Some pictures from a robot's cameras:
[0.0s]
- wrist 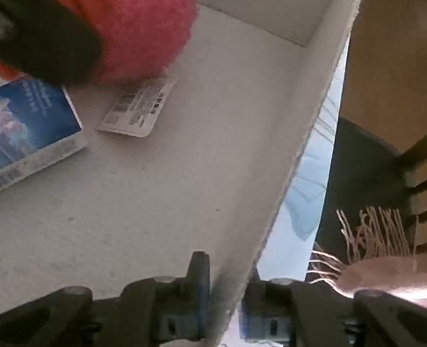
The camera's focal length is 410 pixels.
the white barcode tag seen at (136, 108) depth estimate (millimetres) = 237
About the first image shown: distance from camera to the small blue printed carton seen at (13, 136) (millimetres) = 203
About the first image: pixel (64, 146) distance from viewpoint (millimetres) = 216
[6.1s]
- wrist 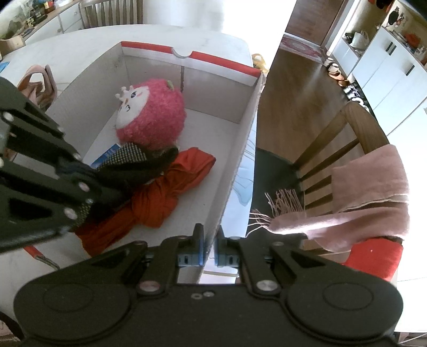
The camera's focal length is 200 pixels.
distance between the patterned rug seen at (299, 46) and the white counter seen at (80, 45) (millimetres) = 2682
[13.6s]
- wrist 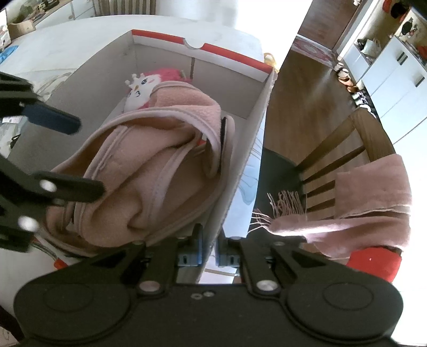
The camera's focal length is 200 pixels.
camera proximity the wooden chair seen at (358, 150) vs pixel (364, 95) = wooden chair seen at (358, 150)
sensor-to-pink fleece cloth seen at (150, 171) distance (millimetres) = 142
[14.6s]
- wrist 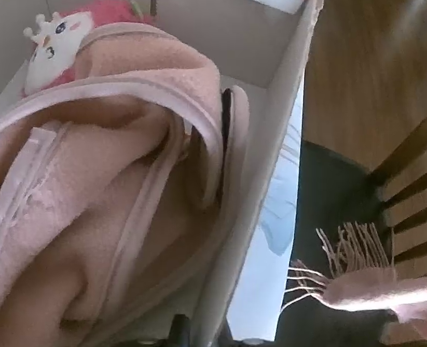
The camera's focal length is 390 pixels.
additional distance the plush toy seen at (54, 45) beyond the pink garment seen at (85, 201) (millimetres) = 82
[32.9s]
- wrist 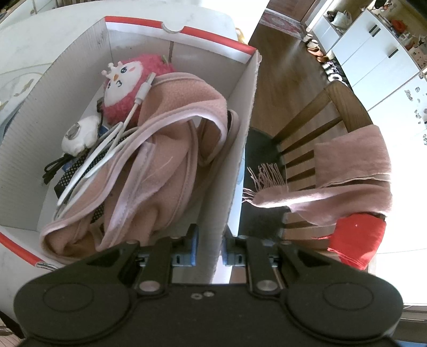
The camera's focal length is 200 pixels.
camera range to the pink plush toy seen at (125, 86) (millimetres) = 185
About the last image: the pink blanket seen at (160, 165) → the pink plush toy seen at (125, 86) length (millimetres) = 119
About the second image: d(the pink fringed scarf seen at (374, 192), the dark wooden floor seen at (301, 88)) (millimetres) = 1653
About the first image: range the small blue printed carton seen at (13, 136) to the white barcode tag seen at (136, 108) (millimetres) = 74
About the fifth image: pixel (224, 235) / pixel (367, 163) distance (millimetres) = 425
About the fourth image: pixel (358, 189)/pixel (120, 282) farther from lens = pixel (358, 189)
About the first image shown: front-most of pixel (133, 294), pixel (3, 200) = pixel (133, 294)
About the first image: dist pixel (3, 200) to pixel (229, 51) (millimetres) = 178
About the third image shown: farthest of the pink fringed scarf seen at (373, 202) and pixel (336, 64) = pixel (336, 64)
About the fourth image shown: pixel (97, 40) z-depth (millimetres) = 160
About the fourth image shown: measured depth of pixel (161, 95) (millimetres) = 139
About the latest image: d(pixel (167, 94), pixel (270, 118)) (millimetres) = 1257
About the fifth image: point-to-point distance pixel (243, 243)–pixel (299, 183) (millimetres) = 624
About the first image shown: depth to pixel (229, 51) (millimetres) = 278
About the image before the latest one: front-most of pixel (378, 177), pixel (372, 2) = pixel (378, 177)
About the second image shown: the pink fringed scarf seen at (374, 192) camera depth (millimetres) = 323
